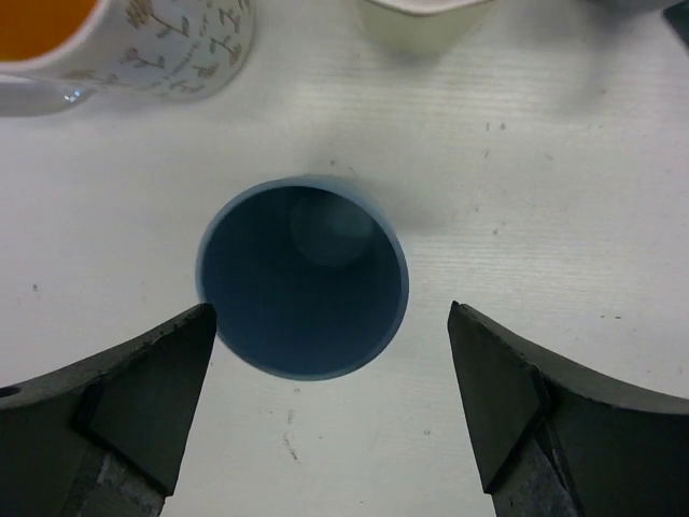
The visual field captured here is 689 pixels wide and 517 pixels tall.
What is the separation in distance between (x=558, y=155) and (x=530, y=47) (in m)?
0.06

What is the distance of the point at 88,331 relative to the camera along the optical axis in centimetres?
29.6

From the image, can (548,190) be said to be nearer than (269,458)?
Yes

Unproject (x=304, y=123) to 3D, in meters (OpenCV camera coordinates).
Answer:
(-0.027, -0.079, 0.239)

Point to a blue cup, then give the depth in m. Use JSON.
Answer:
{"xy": [303, 280], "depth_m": 0.237}

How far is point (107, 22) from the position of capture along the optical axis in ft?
0.41

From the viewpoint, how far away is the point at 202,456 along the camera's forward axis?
31.7 centimetres

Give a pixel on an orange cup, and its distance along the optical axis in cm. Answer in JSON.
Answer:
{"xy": [163, 37], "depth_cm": 15.2}

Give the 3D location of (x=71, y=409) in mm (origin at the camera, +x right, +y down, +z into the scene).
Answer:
(-50, 26, 74)

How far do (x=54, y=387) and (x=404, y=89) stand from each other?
0.684 ft

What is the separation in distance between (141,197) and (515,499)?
10.06 inches

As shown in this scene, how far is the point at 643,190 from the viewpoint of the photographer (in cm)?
22.9

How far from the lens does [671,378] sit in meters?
0.26

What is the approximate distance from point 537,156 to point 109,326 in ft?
0.98

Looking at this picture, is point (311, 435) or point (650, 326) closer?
point (650, 326)

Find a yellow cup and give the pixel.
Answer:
(425,14)

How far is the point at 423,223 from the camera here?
0.25m

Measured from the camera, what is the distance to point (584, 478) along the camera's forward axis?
71 mm

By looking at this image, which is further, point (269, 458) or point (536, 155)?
point (269, 458)

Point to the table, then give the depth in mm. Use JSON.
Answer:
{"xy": [560, 194], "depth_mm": 234}

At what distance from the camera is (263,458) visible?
12.24 inches
